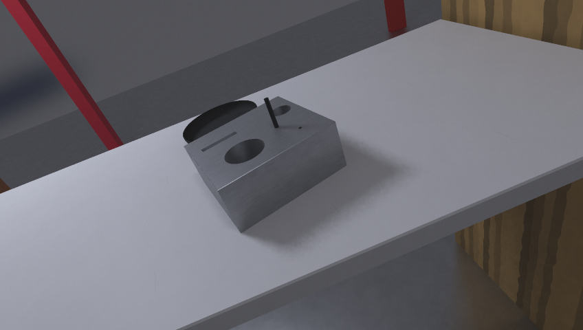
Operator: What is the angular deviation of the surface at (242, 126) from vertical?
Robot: 90 degrees.
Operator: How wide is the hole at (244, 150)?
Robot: 2.1 in.
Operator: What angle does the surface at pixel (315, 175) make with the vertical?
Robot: 0 degrees.
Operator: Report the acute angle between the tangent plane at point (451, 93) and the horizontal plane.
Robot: 0 degrees.
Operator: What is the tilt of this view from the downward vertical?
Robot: 57 degrees.
